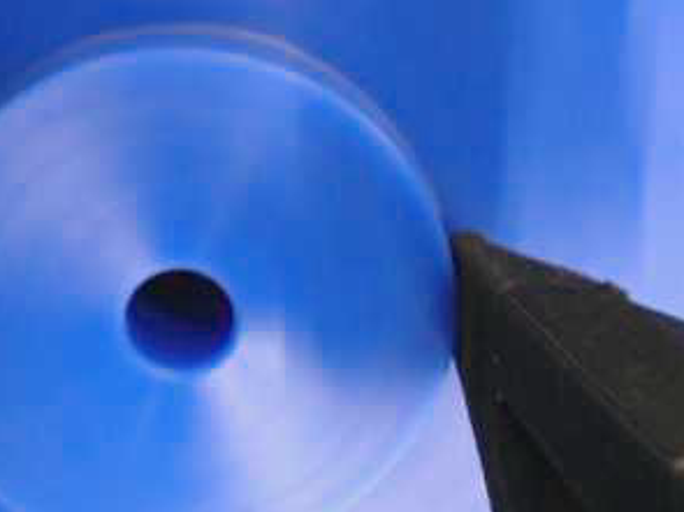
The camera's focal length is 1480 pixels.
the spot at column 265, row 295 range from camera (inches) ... 6
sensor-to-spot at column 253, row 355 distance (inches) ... 6
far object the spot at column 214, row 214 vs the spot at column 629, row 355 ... spot at column 214, row 214
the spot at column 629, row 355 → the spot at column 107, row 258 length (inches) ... 2
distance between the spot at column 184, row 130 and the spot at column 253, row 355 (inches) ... 1
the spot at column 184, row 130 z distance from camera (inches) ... 6
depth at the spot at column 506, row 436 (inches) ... 6
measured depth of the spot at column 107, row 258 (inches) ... 6
